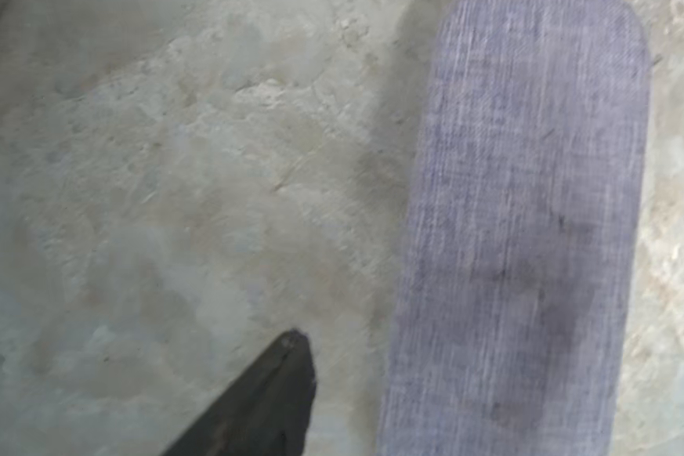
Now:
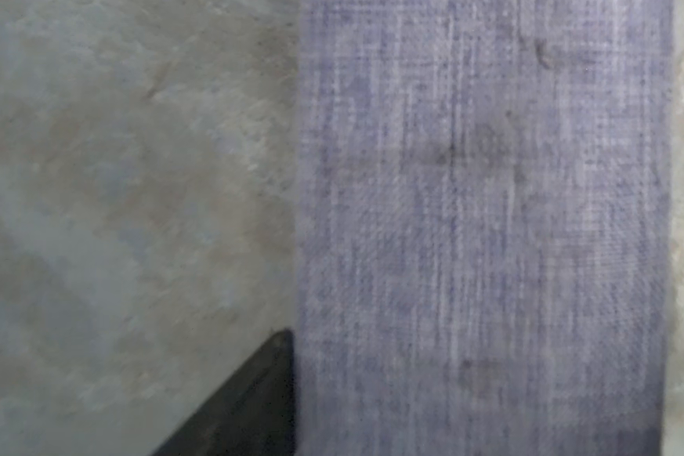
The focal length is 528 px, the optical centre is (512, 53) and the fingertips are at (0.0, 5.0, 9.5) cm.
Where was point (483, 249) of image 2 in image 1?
[514, 336]
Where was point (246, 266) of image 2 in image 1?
[329, 317]
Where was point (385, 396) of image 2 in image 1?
[442, 420]
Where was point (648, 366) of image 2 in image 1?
[603, 418]
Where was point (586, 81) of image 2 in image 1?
[586, 242]
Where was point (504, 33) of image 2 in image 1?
[541, 207]
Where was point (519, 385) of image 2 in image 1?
[527, 422]
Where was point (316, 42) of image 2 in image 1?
[424, 193]
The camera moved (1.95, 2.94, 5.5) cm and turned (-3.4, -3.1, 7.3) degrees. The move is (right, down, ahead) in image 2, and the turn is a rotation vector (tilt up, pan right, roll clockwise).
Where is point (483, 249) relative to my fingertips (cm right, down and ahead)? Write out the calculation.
In image 1: (514, 336)
Lens distortion: small
With the camera's turn undone = (514, 336) rotated by (3.4, 3.1, -7.3) degrees = (575, 294)
Shift in x = 575 - 483 = 92 px
Pixels from centre = 575 - 512 = 63 px
Depth = (focal length * move right - pixels from centre * move ahead) / shift = (528 * 1.95 - 63 * 5.5) / 92 = (1029.6 - 346.5) / 92 = 683.1 / 92 = 7.4 cm
Right of the camera ≈ -0.4 cm
Down from the camera ≈ 2.6 cm
Offset = (right, down, depth) - fingertips = (-0.4, 2.6, 7.4) - (0.0, 5.0, 9.5) = (-0.4, -2.4, -2.1) cm
Is that point where the fingertips would close? no
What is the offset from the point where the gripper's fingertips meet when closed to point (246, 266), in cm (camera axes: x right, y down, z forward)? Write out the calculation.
In image 1: (329, 317)
Lens distortion: small
With the camera's turn undone = (329, 317) rotated by (3.4, 3.1, -7.3) degrees = (396, 294)
Shift in x = 396 - 246 = 150 px
Pixels from centre = 396 - 512 = -116 px
Depth = (focal length * move right - pixels from centre * move ahead) / shift = (528 * 1.95 - (-116) * 5.5) / 150 = (1029.6 - (-638)) / 150 = 1667.6 / 150 = 11.1 cm
Right of the camera ≈ -5.6 cm
Down from the camera ≈ 4.2 cm
Offset = (right, down, depth) - fingertips = (-5.6, 4.2, 11.1) - (0.0, 5.0, 9.5) = (-5.6, -0.8, 1.6) cm
Is that point where the fingertips would close? no
